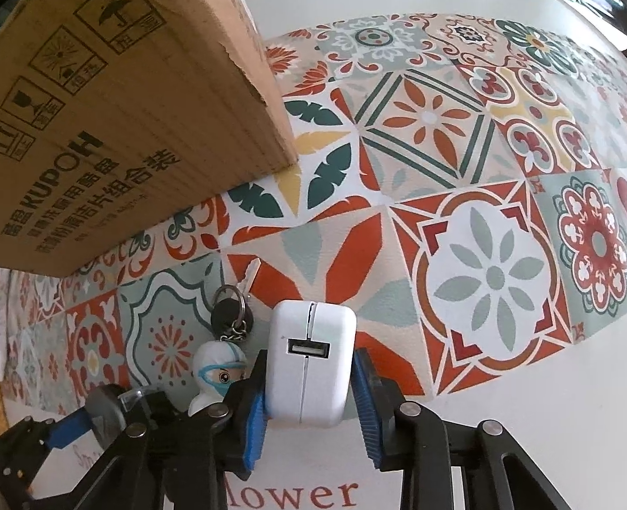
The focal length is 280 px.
measured depth of the point at (x=391, y=473) ... 11 centimeters
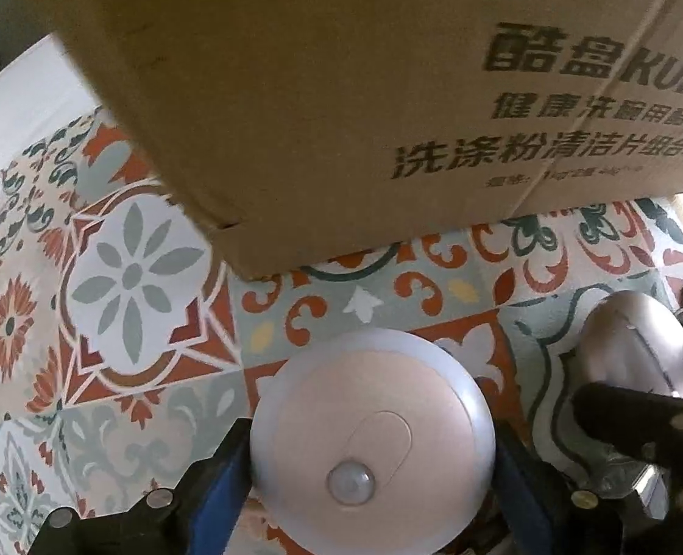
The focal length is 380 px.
measured depth of the point at (x=644, y=161) ... 10 centimeters
